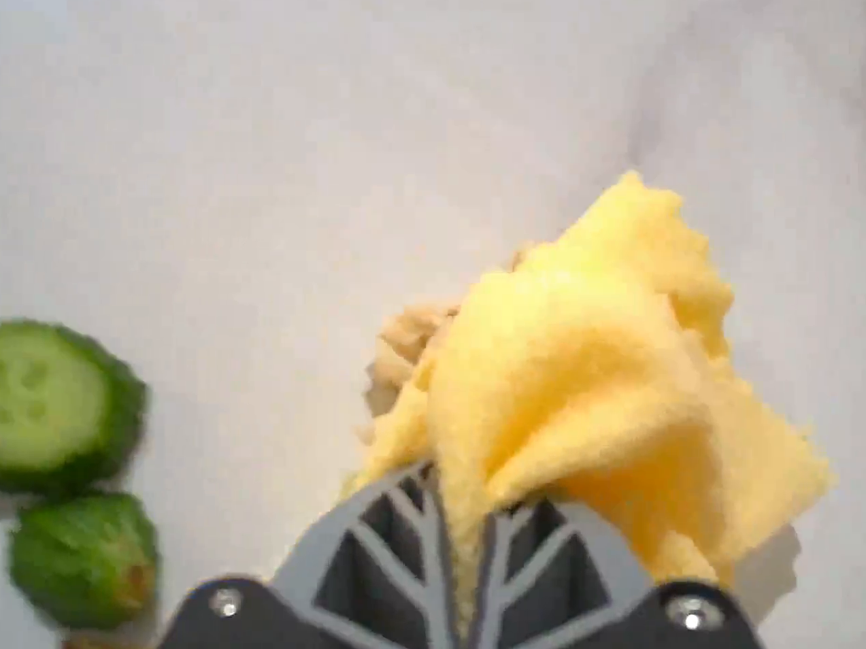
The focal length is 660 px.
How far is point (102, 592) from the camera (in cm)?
8.6
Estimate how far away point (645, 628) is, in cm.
6.7
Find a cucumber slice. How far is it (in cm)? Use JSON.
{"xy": [47, 408], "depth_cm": 9.0}
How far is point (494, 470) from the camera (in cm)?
9.5
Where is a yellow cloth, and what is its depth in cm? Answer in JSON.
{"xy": [579, 375], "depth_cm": 10.0}
